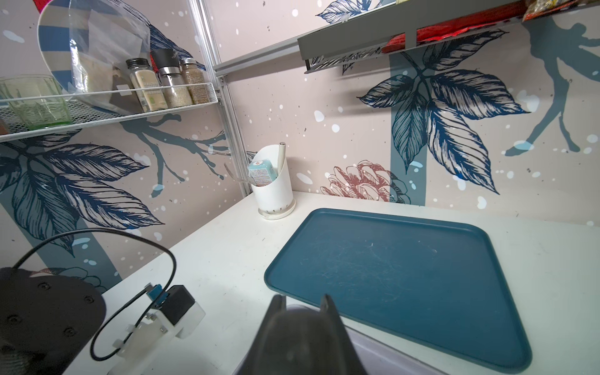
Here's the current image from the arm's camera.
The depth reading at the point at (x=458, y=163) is forty-nine centimetres.
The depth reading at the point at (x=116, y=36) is forty-five centimetres.
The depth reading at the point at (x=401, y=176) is fifty-six centimetres.
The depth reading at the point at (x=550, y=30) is thirty-six centimetres.
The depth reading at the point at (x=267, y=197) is fifty-eight centimetres.
